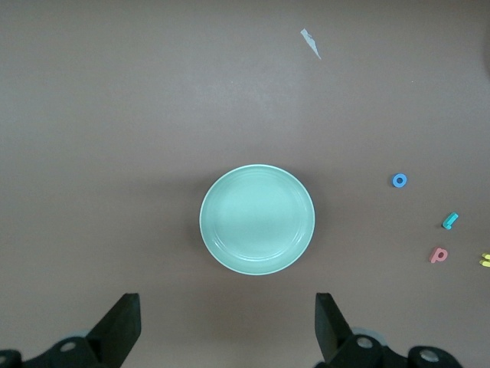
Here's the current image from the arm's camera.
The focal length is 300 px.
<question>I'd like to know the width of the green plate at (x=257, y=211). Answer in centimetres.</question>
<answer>Maybe 19.7 cm.</answer>
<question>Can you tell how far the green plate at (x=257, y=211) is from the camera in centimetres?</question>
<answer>53.0 cm from the camera.</answer>
